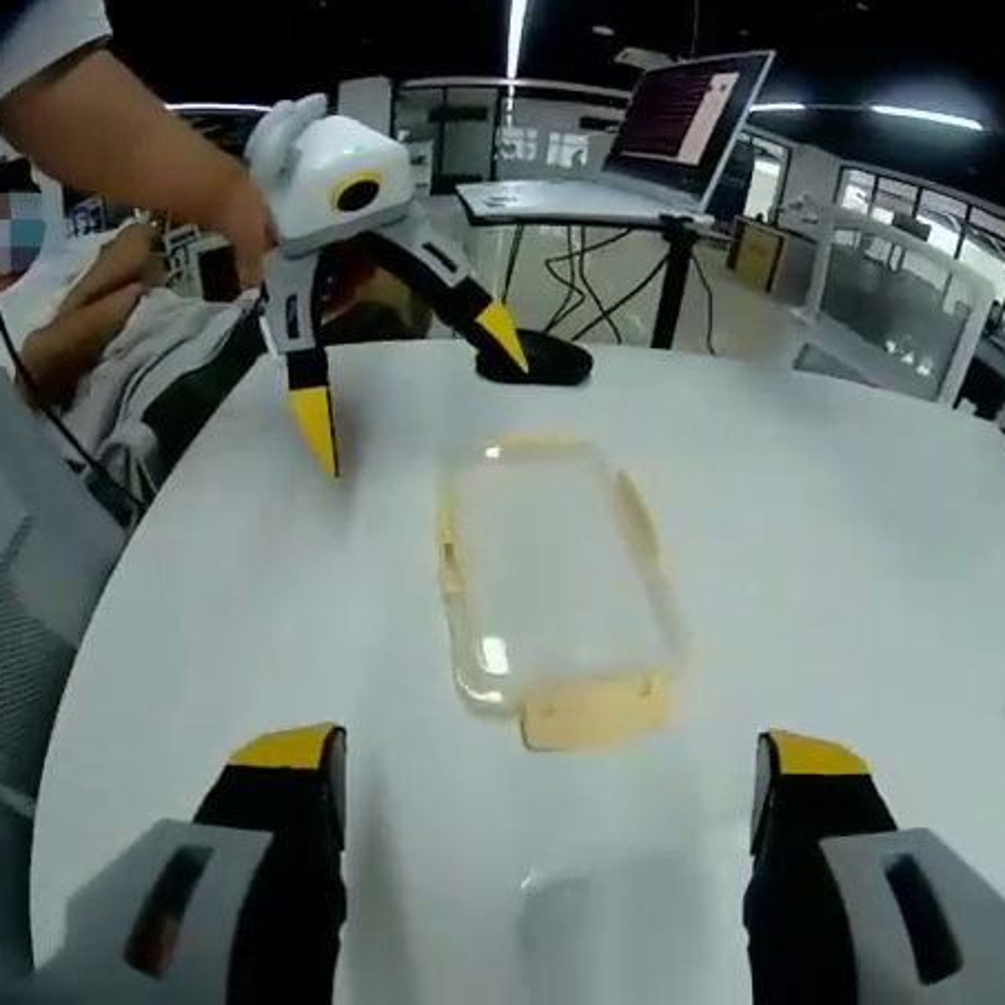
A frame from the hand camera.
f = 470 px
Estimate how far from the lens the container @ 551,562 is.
Looking through the camera, the container @ 551,562 is about 24.8 centimetres away.

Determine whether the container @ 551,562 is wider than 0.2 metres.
no

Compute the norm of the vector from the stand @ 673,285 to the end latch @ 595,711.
The 3D distance between the stand @ 673,285 and the end latch @ 595,711 comes to 65.9 centimetres.

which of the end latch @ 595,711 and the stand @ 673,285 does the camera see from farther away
When the end latch @ 595,711 and the stand @ 673,285 are compared by camera distance, the farther is the stand.

